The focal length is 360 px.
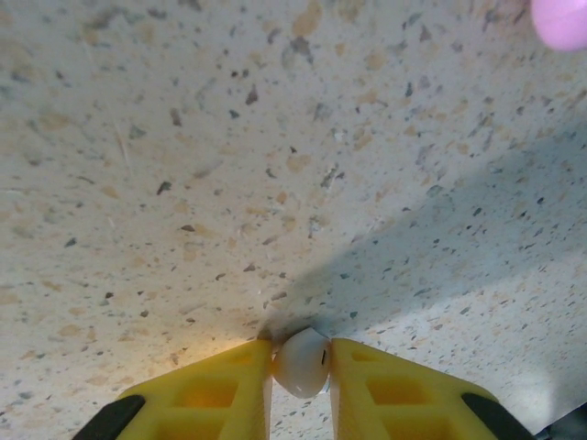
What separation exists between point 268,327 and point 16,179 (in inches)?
2.32

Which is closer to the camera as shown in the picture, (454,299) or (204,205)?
(204,205)

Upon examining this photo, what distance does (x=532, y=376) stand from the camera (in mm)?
207

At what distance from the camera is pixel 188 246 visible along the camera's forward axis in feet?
0.21

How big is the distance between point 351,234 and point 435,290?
1.68 inches

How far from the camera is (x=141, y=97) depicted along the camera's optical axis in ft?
0.15

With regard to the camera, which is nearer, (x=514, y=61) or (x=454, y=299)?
(x=514, y=61)

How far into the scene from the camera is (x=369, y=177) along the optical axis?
67mm

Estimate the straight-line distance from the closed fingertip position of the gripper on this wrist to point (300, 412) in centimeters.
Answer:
4.7

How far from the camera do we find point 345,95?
5.5 cm

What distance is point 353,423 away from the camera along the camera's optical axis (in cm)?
5.8

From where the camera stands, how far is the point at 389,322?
105 millimetres

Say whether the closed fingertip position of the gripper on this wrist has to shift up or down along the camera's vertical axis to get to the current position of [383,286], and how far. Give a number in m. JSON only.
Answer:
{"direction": "up", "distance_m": 0.018}

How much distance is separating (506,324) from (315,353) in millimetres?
94

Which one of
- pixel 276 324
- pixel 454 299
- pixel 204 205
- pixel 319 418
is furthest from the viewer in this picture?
pixel 319 418

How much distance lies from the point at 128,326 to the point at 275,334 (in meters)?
0.03

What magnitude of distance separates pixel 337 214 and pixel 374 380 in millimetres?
33

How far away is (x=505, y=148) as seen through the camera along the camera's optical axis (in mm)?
75

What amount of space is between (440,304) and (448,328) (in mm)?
20

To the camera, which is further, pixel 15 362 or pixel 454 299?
pixel 454 299

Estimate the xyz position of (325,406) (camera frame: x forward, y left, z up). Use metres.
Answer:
(0.131, -0.011, -0.067)

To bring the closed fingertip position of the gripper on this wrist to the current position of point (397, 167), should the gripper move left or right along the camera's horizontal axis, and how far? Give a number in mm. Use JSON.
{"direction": "right", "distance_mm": 18}

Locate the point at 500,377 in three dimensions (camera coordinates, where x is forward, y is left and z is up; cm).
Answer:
(18.4, -10.7, -8.0)

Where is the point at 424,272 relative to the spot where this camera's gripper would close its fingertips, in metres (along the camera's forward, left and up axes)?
(0.001, -0.033, 0.022)

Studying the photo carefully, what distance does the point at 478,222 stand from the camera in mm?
88

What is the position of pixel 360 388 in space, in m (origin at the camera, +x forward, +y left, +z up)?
(0.065, -0.012, -0.030)

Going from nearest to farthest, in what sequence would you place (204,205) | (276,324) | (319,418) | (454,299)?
(204,205) < (276,324) < (454,299) < (319,418)
